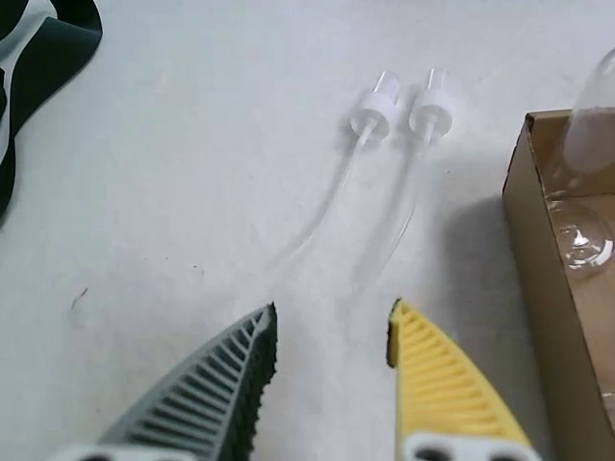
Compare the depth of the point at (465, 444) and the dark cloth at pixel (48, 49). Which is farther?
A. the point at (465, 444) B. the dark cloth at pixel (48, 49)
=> B. the dark cloth at pixel (48, 49)
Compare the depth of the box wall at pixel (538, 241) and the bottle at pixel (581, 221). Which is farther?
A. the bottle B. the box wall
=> A. the bottle
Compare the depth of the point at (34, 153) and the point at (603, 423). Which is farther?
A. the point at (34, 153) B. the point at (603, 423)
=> A. the point at (34, 153)
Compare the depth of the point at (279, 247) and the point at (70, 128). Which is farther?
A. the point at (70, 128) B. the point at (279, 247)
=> A. the point at (70, 128)
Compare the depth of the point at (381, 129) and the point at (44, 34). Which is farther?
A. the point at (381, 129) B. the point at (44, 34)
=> B. the point at (44, 34)
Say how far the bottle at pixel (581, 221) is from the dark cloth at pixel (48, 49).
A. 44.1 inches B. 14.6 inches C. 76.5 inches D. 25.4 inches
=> B. 14.6 inches
